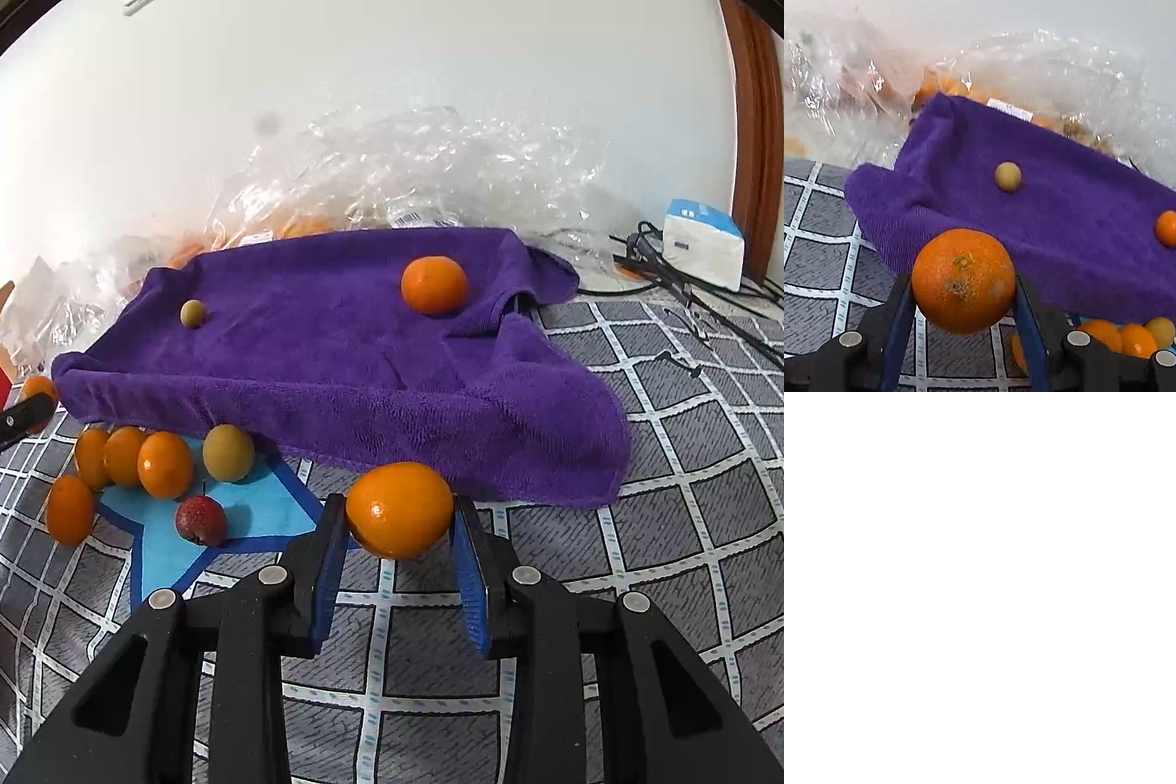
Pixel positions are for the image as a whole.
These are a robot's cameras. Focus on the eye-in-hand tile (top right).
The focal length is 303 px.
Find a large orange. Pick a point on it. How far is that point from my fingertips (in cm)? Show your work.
Where the fingertips would meet: pixel (962, 282), depth: about 13.1 cm
Large orange: pixel (963, 280), depth: about 9.9 cm
Forward = object depth - fingertip depth = 9.9 - 13.1 = -3.2 cm
Right of the fingertips: about 0.0 cm
Down from the fingertips: about -0.9 cm
Distance = sqrt(forward^2 + right^2 + down^2) = sqrt((-3.2)^2 + 0.0^2 + (-0.9)^2) = 3.3 cm
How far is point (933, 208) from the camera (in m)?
0.17
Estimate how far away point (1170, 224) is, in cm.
27.3
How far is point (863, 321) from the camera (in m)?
0.09
